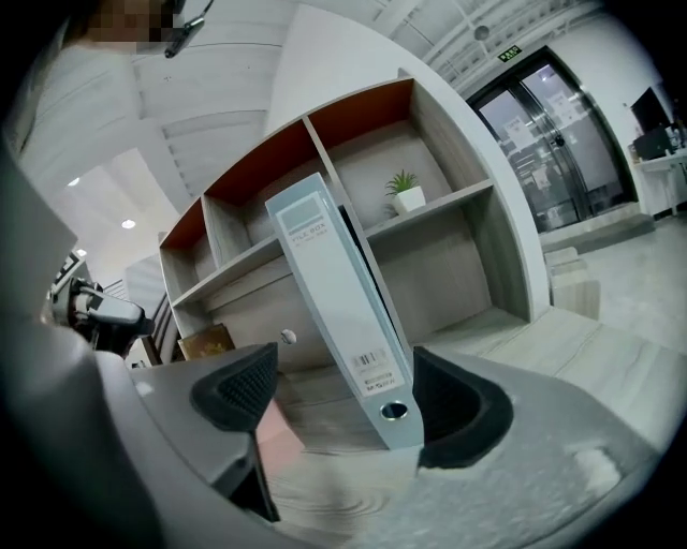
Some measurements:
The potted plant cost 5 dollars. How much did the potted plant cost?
The potted plant cost 5 dollars.

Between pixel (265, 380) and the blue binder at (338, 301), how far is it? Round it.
8 centimetres

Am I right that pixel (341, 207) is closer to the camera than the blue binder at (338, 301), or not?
No

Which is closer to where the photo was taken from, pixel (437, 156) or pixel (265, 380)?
Pixel (265, 380)

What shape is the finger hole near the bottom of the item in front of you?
Round

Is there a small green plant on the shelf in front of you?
Yes, there is.

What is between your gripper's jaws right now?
A light blue file box is between the jaws.

